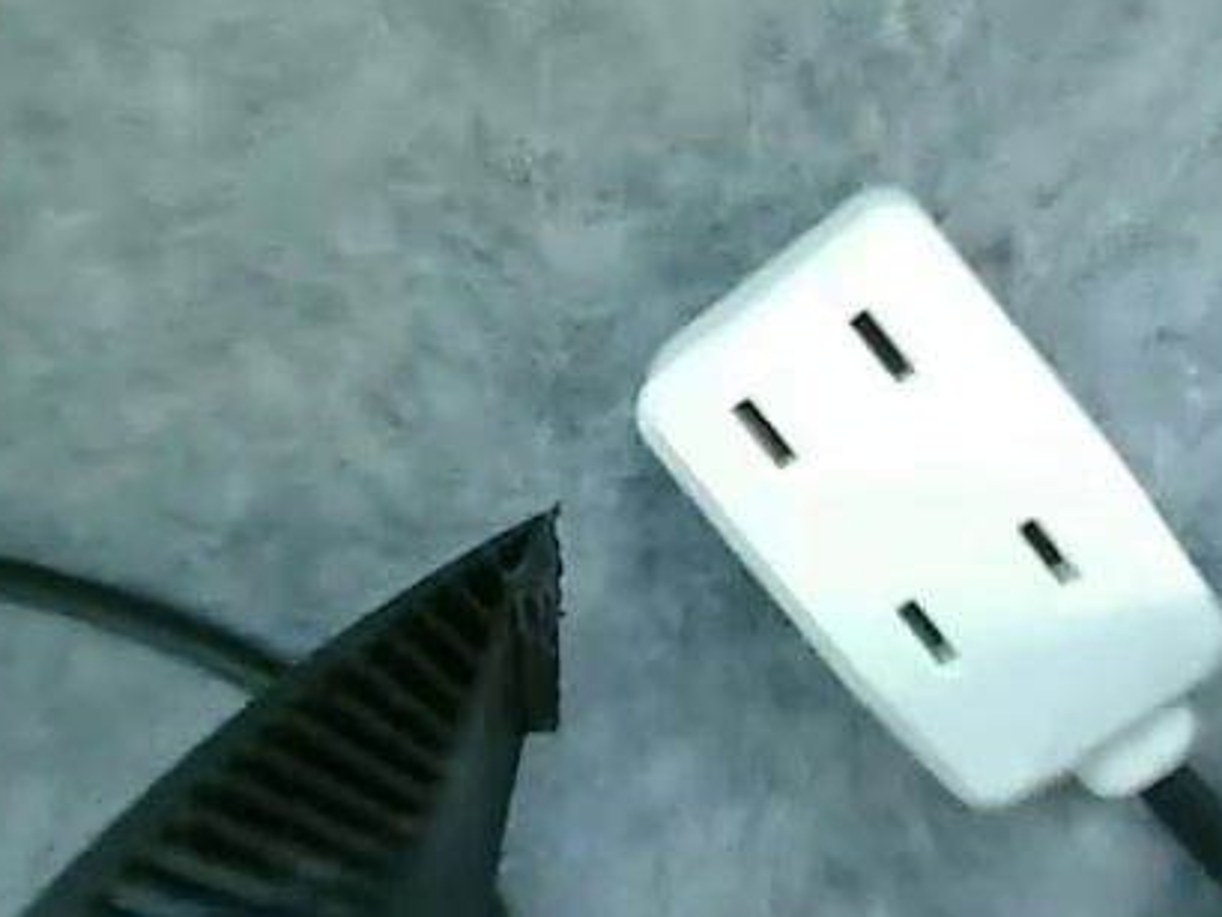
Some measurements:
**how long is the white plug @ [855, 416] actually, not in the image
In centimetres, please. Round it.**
6 centimetres

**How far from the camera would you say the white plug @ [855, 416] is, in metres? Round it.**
0.12 metres

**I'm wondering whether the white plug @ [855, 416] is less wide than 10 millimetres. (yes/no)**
No

